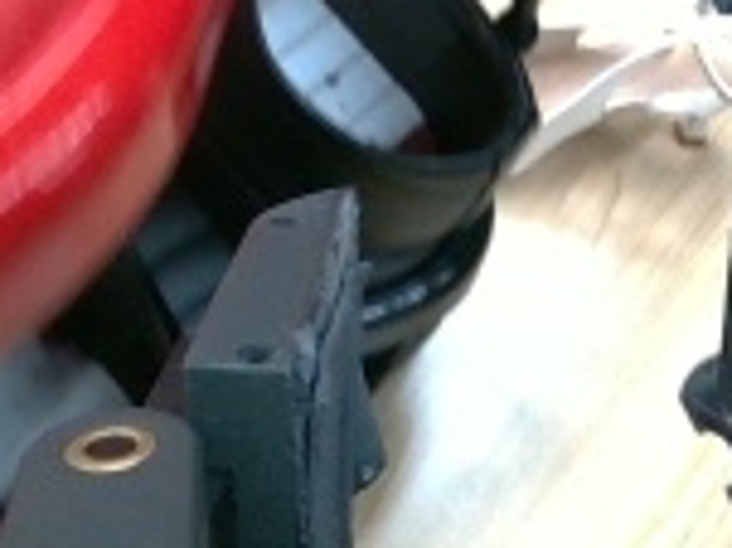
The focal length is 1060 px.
Prompt: camera to point x=700, y=244 distance pls
I need it in millimetres.
Response: 523 millimeters

Prompt: Next: point x=690, y=288 or point x=186, y=186, which is closer to the camera?
Response: Point x=186, y=186

Prompt: Can you estimate how far point x=186, y=186 is from point x=666, y=196? I need it in millimetres.
Response: 292 millimeters

Prompt: If you stretched a string from point x=695, y=21 straight to point x=700, y=244, how long would it be? I need it in millimetres.
Response: 111 millimeters

Prompt: Find the depth of point x=695, y=21. I need it in millimetres.
Response: 507 millimeters

Prompt: From the camera, how far is point x=564, y=303? I need it in millimetres.
Response: 494 millimeters

Prompt: Could you estimate how far point x=555, y=293 is from the camera? I need it in millimetres.
Response: 496 millimeters

